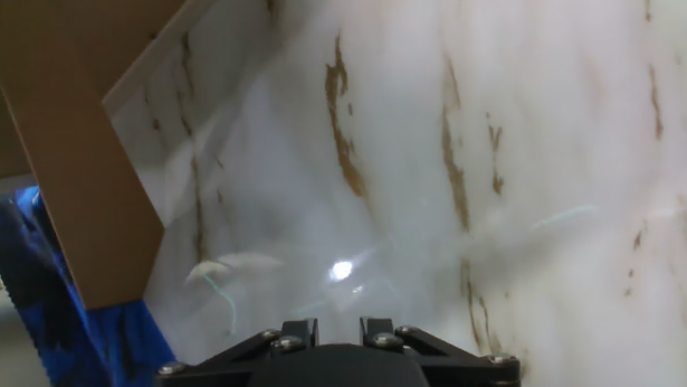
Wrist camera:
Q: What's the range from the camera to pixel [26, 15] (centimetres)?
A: 27
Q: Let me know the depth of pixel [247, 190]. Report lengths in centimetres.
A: 38
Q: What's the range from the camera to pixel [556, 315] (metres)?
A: 0.28
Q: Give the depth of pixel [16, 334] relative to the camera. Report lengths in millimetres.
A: 403
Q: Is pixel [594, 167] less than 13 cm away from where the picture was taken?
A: No
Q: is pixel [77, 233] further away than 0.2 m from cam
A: Yes
